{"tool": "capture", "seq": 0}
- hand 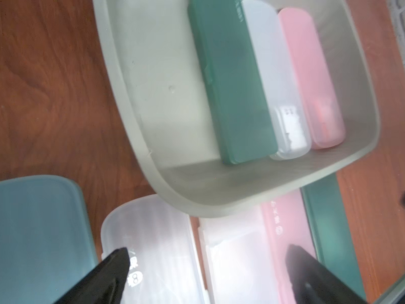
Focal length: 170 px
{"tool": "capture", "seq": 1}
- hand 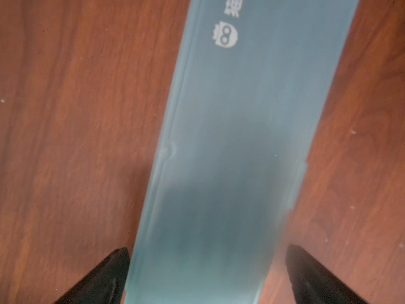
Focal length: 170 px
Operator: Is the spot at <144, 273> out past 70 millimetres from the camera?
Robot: Yes.
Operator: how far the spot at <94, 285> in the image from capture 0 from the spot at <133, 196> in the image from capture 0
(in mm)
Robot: 99 millimetres.
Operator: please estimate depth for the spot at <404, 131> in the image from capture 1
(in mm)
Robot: 101 millimetres.
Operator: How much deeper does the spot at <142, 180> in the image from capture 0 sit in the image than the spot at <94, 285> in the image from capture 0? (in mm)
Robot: 100 millimetres.
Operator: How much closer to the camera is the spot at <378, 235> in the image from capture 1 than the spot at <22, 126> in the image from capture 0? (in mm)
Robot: 33 millimetres.
